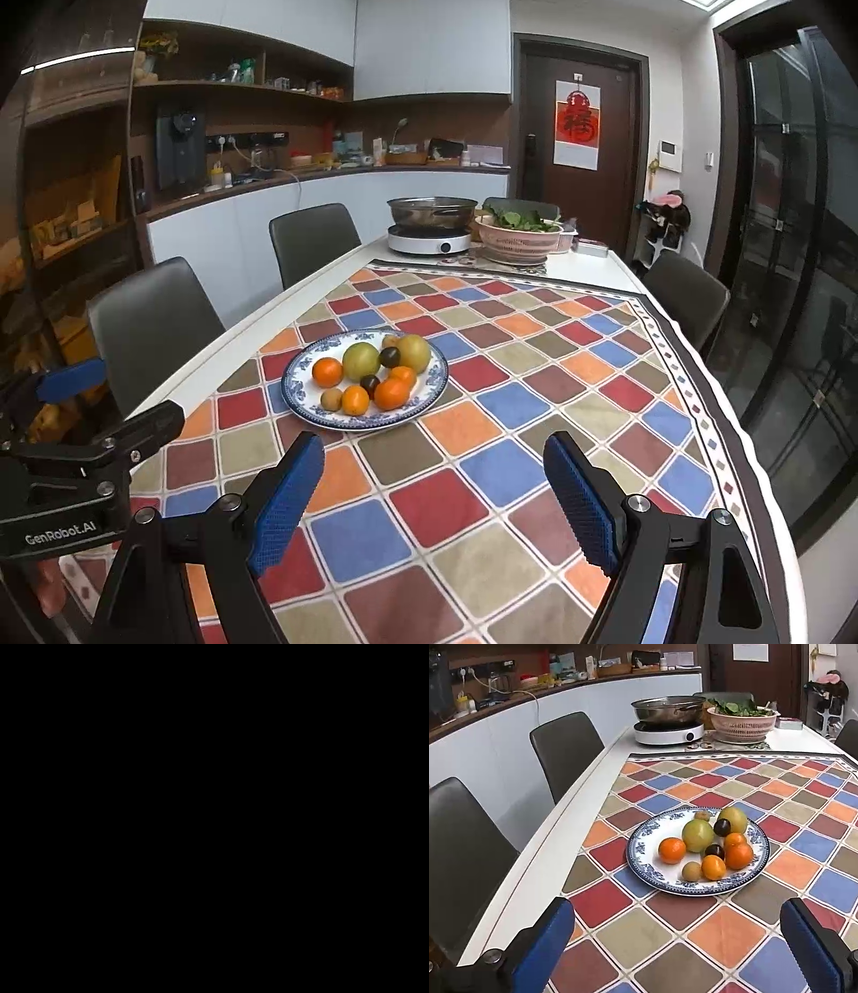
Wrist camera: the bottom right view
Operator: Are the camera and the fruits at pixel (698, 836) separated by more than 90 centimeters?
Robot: no
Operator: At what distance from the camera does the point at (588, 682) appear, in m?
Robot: about 1.894 meters
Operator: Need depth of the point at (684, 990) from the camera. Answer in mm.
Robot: about 228 millimeters
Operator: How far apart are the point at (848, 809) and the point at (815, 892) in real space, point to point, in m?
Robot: about 0.281 meters
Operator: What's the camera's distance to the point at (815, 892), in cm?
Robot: about 29.8 centimeters
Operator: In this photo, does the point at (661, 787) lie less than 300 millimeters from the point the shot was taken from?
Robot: no
